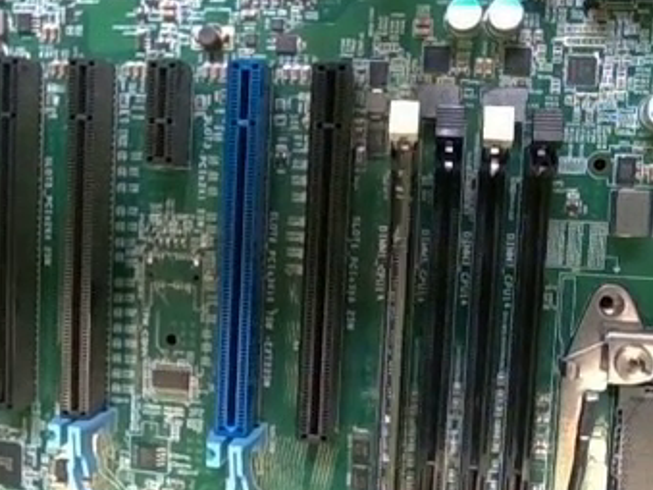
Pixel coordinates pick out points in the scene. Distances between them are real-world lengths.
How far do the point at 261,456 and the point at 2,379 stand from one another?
0.230 feet

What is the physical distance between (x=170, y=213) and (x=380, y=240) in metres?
0.054

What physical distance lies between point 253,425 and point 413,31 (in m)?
0.104

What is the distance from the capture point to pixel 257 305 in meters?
0.188

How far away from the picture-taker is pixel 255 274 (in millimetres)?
184

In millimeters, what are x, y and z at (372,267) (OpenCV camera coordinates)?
(11, 5, 186)

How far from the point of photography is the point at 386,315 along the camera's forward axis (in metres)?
0.186

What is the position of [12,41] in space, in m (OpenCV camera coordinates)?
(-0.082, -0.053, 0.198)

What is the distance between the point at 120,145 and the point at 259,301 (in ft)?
0.178

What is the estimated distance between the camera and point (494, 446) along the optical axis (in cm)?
18.3

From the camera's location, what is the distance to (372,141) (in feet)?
0.606

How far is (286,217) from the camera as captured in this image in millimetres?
189

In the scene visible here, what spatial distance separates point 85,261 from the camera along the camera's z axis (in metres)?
0.190

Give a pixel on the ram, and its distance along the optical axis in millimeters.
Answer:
(397, 334), 186 millimeters

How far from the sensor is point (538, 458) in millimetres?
183
